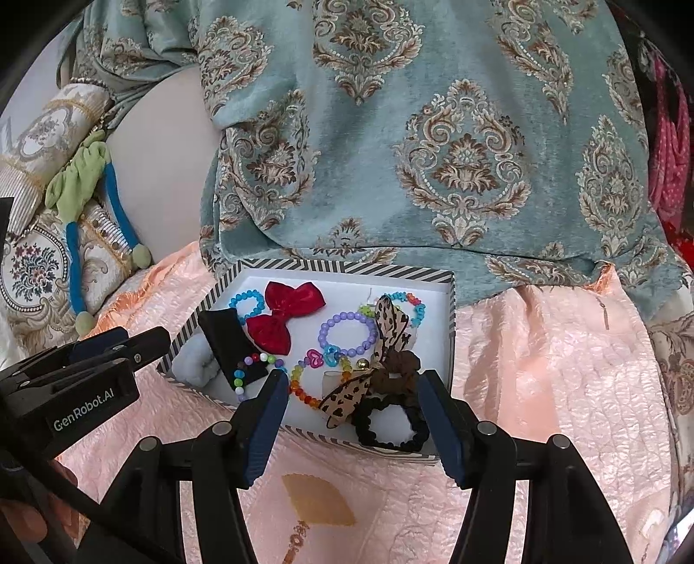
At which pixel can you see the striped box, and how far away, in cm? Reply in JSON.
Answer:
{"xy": [347, 267], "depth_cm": 35.8}

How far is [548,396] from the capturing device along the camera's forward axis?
213mm

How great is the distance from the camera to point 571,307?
0.927 feet

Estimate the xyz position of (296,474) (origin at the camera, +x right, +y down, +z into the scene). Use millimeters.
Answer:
(-46, 146, 200)

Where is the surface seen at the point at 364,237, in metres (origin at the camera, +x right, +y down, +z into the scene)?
(0.022, -0.105, 0.388)

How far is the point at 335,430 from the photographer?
0.747 ft

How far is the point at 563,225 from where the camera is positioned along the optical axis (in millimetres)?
301

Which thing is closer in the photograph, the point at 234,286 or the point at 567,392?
the point at 567,392

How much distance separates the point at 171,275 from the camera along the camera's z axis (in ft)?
1.530

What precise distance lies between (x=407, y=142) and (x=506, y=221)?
18.4 centimetres

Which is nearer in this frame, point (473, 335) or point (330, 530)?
point (330, 530)

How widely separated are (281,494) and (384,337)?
0.597 ft

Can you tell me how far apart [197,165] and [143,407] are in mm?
483

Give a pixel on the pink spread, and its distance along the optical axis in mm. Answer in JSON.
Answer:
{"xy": [542, 369], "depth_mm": 234}

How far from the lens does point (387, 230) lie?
1.233ft

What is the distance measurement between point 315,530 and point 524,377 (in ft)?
0.816

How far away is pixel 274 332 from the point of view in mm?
311

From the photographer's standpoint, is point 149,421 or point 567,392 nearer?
point 567,392

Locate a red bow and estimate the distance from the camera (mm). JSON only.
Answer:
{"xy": [270, 334], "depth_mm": 309}

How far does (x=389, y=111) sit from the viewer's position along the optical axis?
1.034ft
